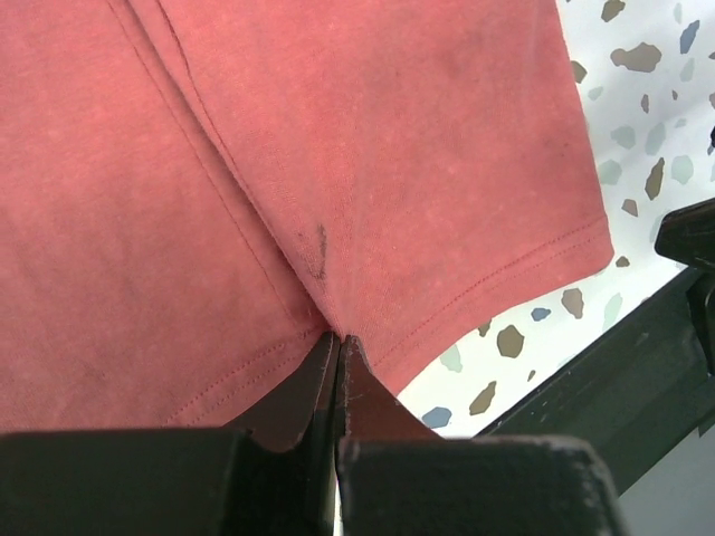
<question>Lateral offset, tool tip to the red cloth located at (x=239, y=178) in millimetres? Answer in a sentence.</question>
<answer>Relative to the jaws, the side-to-side position of the red cloth is 29 mm left.</answer>
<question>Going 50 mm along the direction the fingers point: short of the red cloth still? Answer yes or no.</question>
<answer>no</answer>
